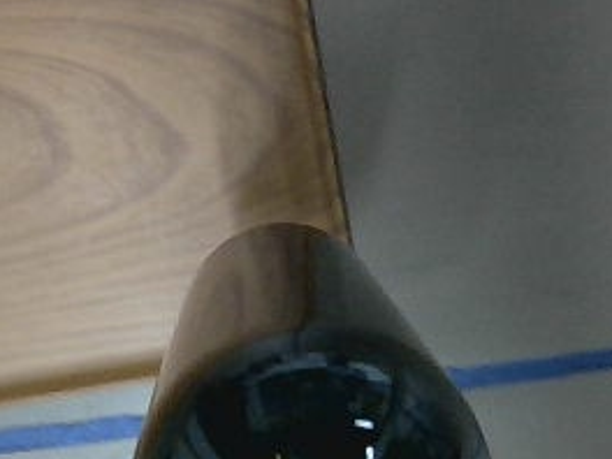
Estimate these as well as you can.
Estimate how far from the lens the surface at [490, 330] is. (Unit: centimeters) 45.0cm
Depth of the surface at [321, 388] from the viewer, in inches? 7.6in
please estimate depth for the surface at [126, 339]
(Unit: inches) 17.5in
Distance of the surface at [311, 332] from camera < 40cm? yes
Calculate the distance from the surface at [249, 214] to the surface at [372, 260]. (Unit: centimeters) 5.4cm
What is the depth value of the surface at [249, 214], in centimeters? 43.6cm
